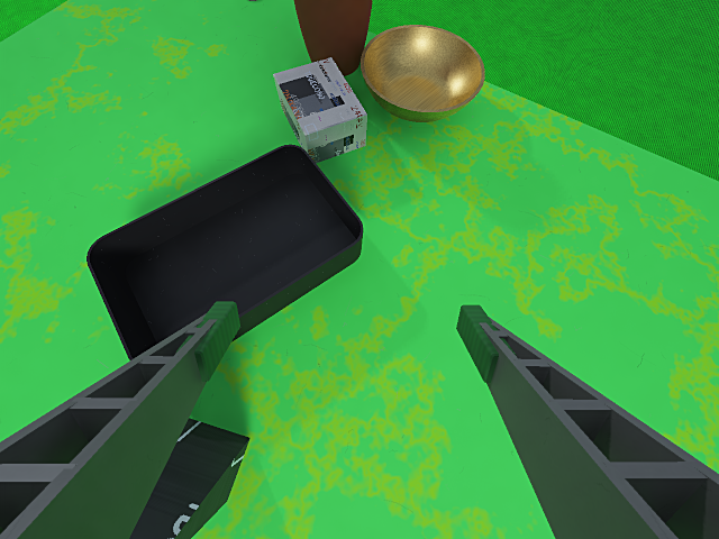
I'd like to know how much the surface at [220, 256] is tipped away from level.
0°
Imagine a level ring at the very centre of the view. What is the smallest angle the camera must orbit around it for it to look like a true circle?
20°
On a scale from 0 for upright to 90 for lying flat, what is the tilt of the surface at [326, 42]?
7°
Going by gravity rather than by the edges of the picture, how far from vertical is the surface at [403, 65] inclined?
52°
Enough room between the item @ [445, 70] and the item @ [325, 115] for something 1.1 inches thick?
nope
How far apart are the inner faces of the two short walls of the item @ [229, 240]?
6.0 inches
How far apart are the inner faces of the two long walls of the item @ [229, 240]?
3.6 inches
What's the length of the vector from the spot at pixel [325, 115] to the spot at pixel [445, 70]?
5.5 inches
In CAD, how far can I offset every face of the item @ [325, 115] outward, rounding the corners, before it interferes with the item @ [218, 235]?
0.4 inches
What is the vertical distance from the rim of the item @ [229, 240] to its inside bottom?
1.2 inches
